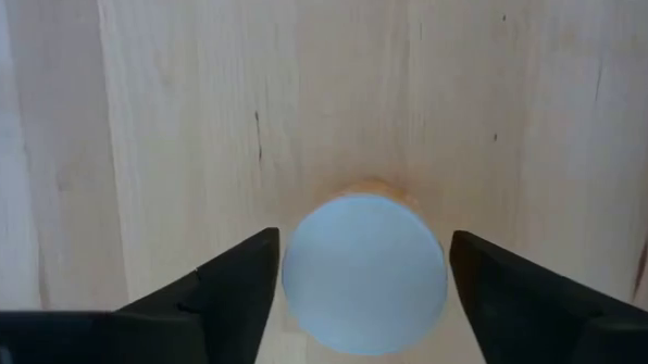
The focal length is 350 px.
Between the spot at pixel <79, 145> and the spot at pixel <335, 306>, what's closest to the camera? the spot at pixel <335, 306>
At what distance from the camera does the spot at pixel <134, 166> appear, in cm? 17.3cm
I need to know which is nearer the camera, the spot at pixel <371, 215> or the spot at pixel <331, 128>. the spot at pixel <371, 215>
What distance separates the spot at pixel <14, 10> from the camera, in cm? 17.1cm
Camera-to-spot at pixel <179, 259> range, in cm? 17.6cm
